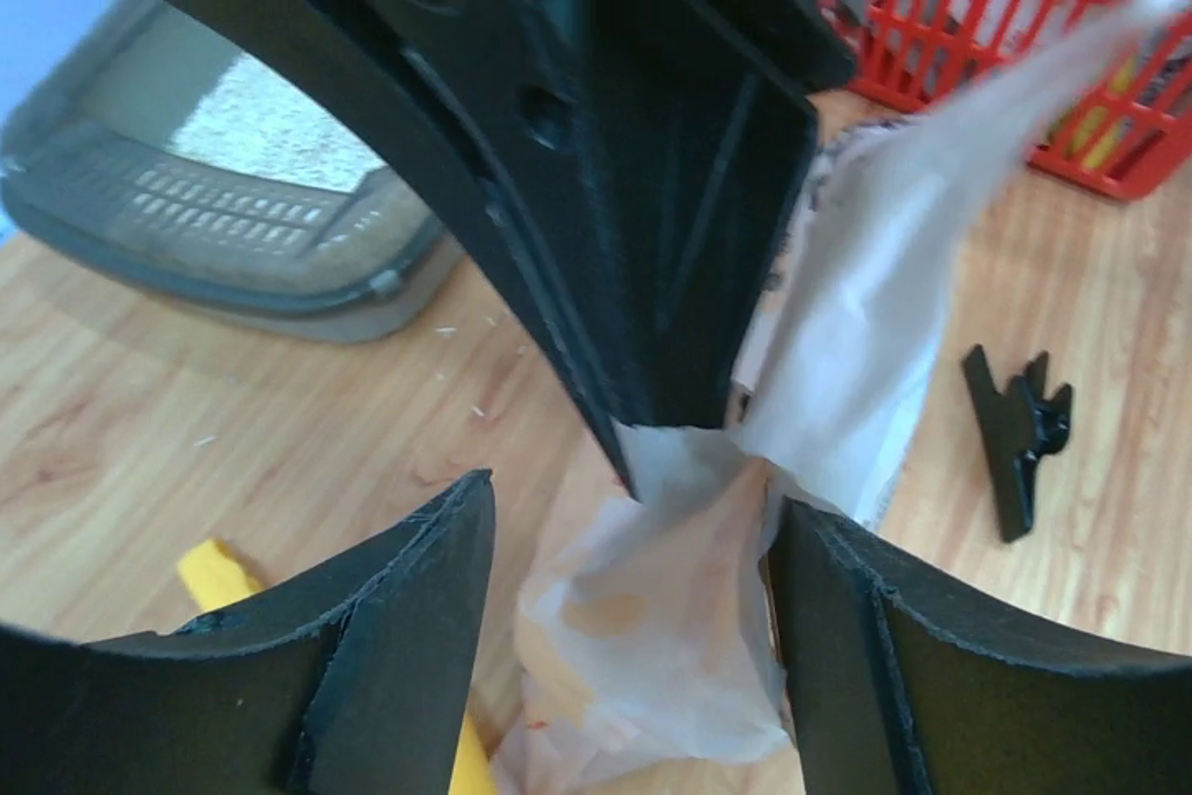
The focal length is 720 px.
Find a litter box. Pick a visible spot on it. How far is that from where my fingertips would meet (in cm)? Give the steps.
Where the fingertips would meet: at (628, 488), depth ≈ 14.9 cm
Litter box: at (202, 224), depth ≈ 34.9 cm
Ahead = object depth − fingertip depth = 34.9 − 14.9 = 20.0 cm
Right of the fingertips ≈ -21.1 cm
Down from the fingertips ≈ -10.6 cm
Distance = √(ahead² + right² + down²) = √(20.0² + (-21.1)² + (-10.6)²) = 30.9 cm
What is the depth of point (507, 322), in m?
0.403
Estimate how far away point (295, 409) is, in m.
0.383
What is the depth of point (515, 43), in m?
0.085
